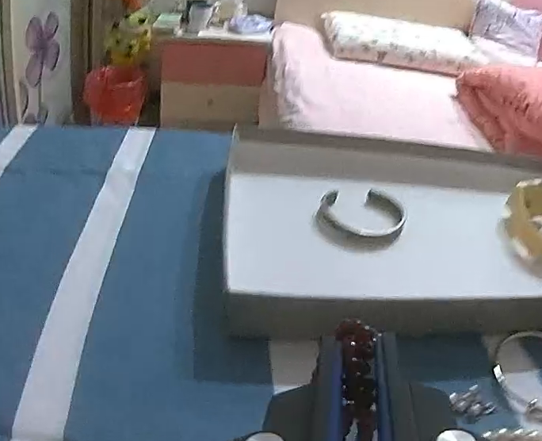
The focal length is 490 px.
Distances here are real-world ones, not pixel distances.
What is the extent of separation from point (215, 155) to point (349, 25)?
1662 millimetres

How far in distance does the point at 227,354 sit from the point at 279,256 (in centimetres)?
9.1

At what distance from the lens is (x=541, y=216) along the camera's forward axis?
0.359 metres

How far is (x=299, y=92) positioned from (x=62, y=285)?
1279 millimetres

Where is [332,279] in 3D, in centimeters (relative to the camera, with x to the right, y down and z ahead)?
(3.9, 3.8, 31.2)

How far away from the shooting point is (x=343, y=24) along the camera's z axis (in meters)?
1.883

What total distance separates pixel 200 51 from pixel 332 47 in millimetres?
538

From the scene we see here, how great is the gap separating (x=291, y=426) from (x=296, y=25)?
7.295 ft

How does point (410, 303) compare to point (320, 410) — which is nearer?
point (320, 410)

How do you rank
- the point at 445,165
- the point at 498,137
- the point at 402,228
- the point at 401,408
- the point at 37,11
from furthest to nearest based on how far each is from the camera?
the point at 37,11 > the point at 498,137 > the point at 445,165 > the point at 402,228 > the point at 401,408

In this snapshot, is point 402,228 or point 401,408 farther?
point 402,228

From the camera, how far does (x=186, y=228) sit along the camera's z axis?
0.346m

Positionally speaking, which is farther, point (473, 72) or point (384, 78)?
point (384, 78)

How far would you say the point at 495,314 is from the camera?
10.46 inches

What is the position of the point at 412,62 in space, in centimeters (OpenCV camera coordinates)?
(53.9, -62.8, 178.8)

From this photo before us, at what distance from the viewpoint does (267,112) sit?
174.7 centimetres

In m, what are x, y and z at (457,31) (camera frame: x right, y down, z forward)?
(0.854, -0.910, 2.064)

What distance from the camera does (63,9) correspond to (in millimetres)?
1758

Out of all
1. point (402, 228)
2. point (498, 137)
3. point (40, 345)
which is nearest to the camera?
point (40, 345)

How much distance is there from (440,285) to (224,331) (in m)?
0.151

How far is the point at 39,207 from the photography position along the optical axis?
1.146ft

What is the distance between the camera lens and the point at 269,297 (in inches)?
9.73

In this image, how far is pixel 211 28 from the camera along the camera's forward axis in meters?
1.944
